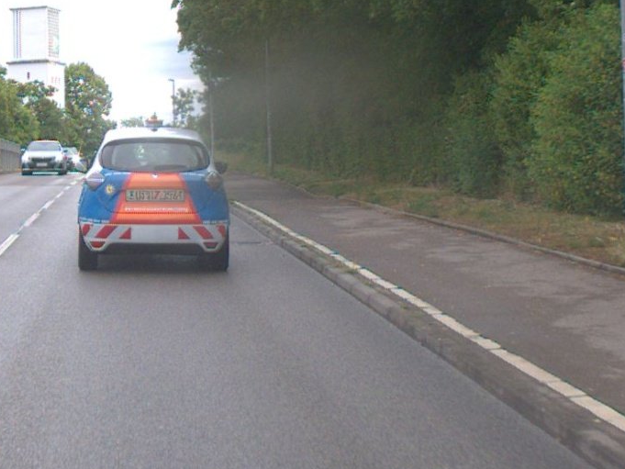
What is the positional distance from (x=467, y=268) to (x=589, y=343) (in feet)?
17.0

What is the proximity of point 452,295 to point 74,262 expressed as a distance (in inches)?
228

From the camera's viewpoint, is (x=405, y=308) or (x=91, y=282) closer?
(x=405, y=308)

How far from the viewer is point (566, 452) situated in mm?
7283

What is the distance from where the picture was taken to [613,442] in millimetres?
7179

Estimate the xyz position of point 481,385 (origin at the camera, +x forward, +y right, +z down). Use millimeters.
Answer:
(9188, 1009, 865)

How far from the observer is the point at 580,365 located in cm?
917

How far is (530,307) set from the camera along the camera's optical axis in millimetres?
12016

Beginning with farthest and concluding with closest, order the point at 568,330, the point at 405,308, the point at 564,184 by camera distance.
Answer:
the point at 564,184 > the point at 405,308 > the point at 568,330

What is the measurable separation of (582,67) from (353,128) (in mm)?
21868

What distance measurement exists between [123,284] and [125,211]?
2.47 ft

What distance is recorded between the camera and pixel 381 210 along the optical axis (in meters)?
26.1

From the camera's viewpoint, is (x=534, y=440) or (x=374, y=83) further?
(x=374, y=83)

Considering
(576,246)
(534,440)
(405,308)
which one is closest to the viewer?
(534,440)

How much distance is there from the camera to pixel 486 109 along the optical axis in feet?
91.0

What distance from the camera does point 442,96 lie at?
33.6 metres

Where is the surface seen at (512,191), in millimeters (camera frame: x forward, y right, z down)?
(24953, 3285, -689)

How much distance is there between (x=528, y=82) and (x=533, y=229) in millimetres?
5563

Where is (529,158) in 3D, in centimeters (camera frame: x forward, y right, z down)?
(2078, 297, -101)

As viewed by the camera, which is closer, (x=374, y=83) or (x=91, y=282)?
(x=91, y=282)

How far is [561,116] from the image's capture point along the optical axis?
66.5 ft

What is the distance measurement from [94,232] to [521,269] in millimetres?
4401

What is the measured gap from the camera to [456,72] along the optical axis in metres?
34.8
